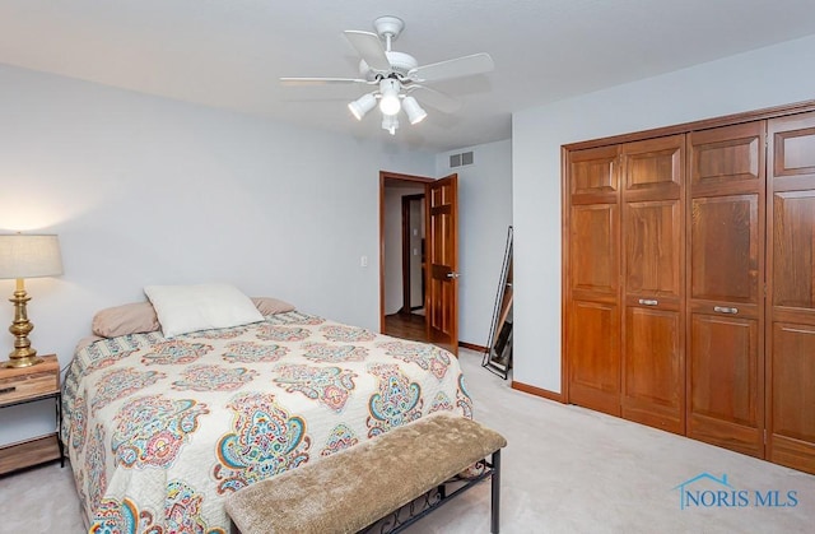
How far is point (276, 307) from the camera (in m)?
3.49
